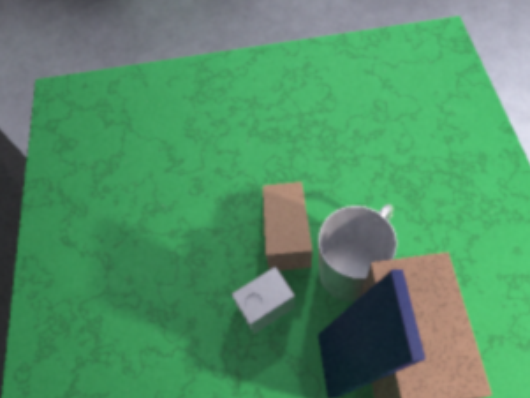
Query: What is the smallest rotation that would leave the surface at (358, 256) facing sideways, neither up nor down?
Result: 89°
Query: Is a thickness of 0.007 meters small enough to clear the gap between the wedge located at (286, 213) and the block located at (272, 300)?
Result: yes
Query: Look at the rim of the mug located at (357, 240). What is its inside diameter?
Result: 0.086 meters
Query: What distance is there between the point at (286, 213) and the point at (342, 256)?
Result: 0.095 meters
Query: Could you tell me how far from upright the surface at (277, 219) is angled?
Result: 65°
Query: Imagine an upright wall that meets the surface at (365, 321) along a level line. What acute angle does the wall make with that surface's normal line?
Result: 75°
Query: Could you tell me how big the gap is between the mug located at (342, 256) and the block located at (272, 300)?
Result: 0.044 meters
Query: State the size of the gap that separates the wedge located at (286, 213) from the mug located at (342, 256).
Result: 0.008 meters
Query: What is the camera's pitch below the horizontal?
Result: 62°
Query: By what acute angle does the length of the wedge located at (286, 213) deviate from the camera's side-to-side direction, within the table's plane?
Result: 86°
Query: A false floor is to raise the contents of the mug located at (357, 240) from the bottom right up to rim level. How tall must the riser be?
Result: 0.102 meters
